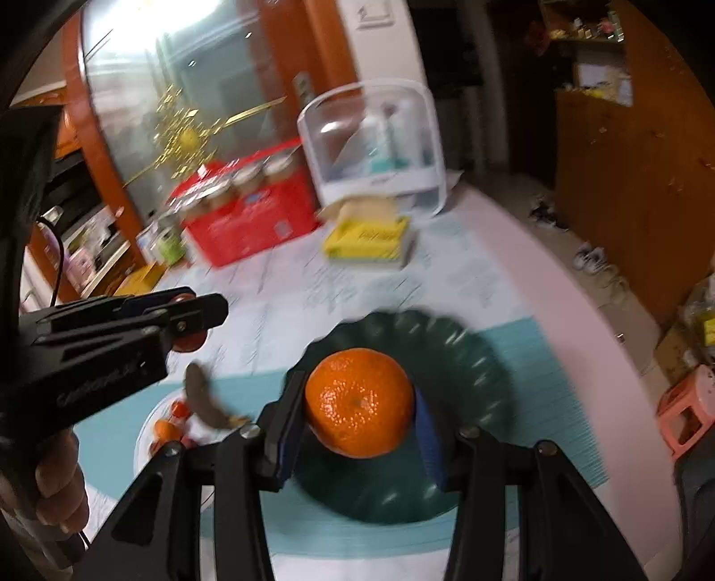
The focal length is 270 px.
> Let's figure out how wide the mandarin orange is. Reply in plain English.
Maybe 4.3 cm.
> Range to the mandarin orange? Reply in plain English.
Close to 9.6 cm.
